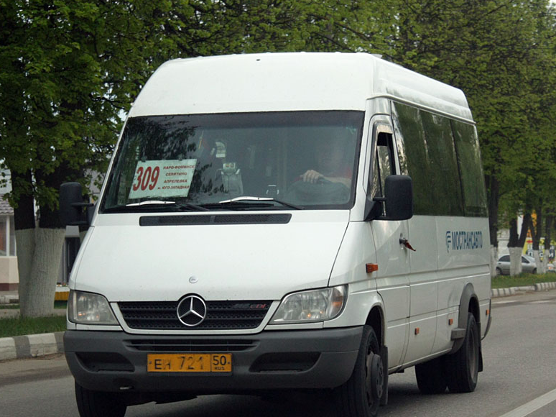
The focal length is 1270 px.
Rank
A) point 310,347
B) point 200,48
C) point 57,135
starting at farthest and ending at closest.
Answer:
point 200,48 → point 57,135 → point 310,347

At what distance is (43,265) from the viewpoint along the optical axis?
23.5m

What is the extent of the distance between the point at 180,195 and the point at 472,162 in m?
4.65

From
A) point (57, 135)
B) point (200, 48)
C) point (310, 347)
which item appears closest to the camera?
point (310, 347)

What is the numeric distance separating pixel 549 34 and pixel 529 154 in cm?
470

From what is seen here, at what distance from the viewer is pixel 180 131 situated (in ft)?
31.0

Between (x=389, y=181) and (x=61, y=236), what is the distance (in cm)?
1568

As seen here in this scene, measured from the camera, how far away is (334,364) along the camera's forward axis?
8235mm

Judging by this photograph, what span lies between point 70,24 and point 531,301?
20.8 m

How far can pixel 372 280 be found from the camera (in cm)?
885

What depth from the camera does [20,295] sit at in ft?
78.1

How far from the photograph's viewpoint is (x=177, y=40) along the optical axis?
23465 millimetres

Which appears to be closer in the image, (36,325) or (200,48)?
(36,325)

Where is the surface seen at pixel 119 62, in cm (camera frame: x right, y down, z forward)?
(-257, -237, 2060)

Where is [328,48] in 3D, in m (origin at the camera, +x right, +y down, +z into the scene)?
(1.12, -3.54, 28.13)

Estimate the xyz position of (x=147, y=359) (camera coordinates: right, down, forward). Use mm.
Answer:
(-852, 988, 8292)

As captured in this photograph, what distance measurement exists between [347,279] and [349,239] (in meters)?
0.33

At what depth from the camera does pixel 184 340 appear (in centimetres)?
825

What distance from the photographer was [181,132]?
31.0 feet

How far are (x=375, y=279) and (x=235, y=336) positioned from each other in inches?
49.1

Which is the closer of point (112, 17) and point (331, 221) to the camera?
point (331, 221)

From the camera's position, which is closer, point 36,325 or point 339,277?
point 339,277

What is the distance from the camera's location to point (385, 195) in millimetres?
8902
